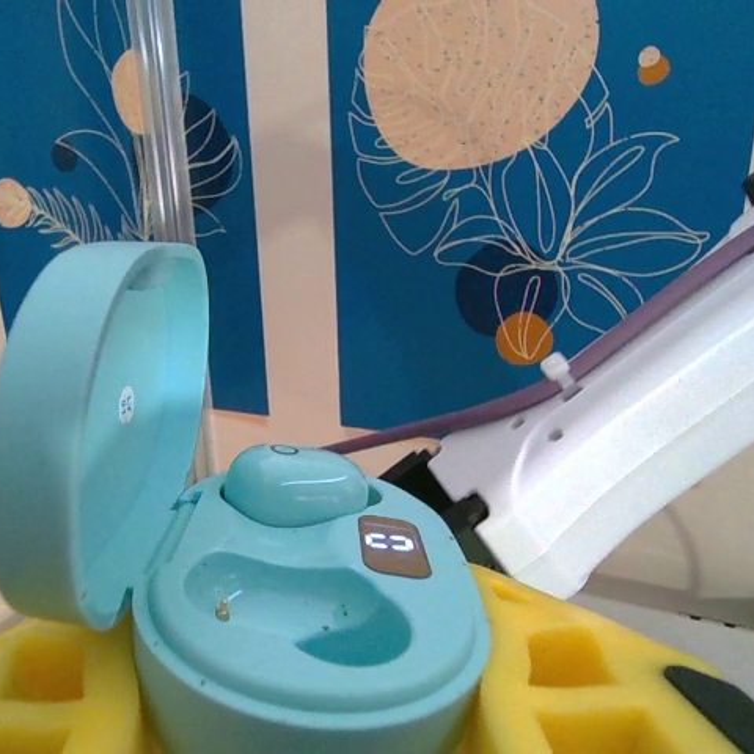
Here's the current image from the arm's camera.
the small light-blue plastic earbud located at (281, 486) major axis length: 2.1 cm
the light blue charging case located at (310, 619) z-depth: 7.0 cm
